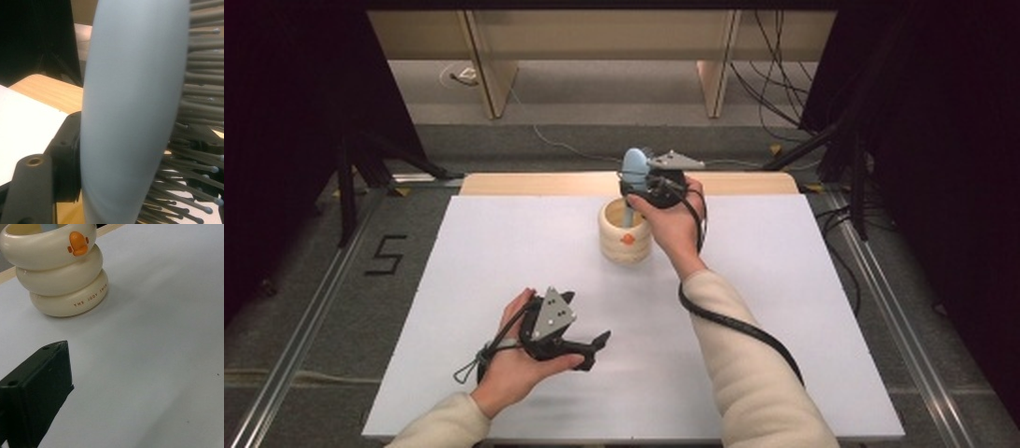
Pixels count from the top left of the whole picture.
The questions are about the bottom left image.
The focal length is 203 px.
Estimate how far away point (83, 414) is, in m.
0.17
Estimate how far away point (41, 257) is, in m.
0.20
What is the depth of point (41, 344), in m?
0.23
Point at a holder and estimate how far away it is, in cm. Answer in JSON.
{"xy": [58, 270], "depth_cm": 21.2}
